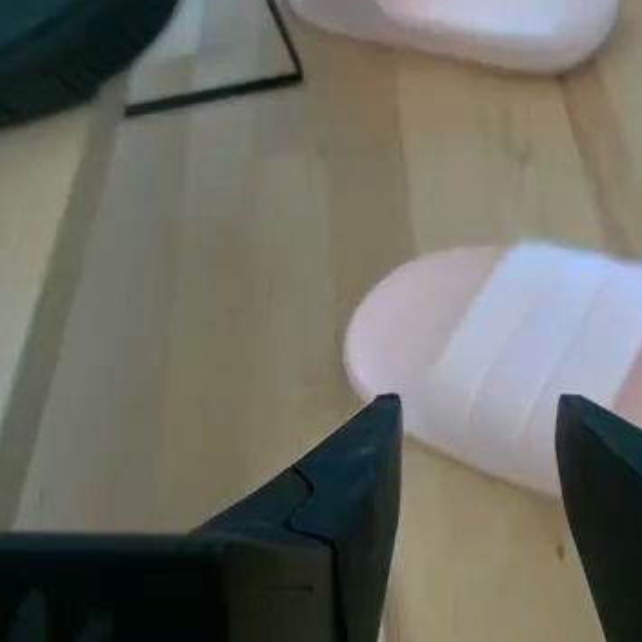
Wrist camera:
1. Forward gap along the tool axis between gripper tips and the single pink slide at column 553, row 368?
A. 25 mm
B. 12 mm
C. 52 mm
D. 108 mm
D.
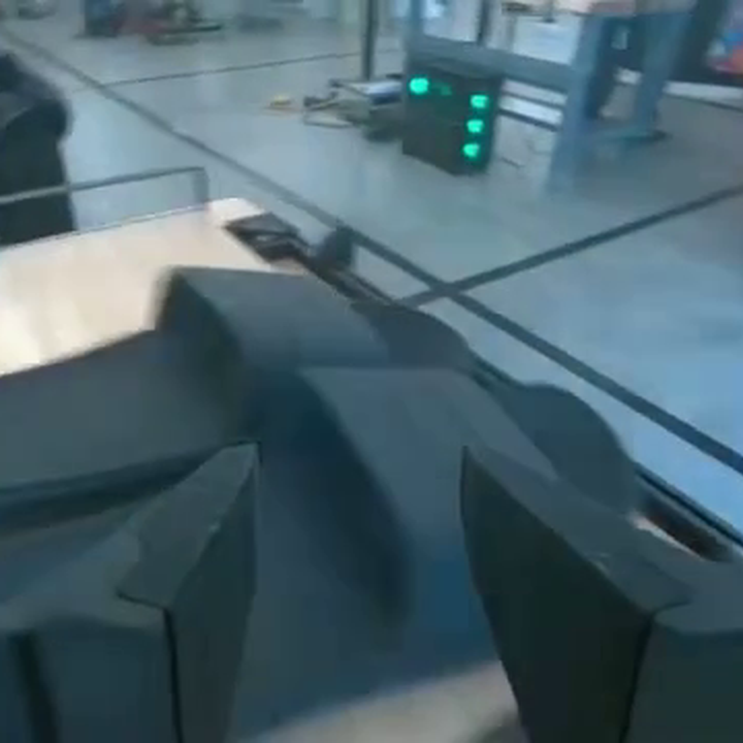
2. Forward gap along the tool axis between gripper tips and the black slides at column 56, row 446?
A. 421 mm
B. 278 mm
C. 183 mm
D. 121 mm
D.
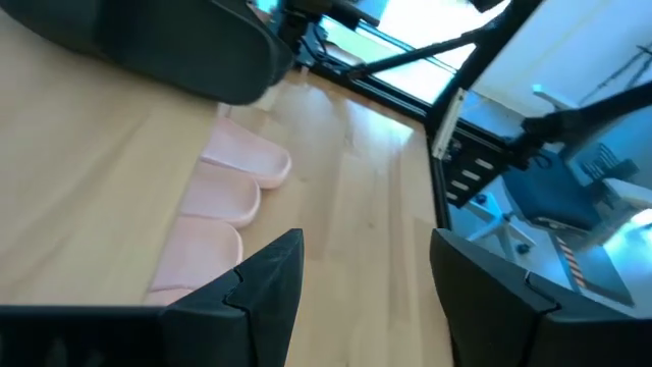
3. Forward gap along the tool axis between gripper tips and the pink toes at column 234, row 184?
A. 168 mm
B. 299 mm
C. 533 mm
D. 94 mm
B.
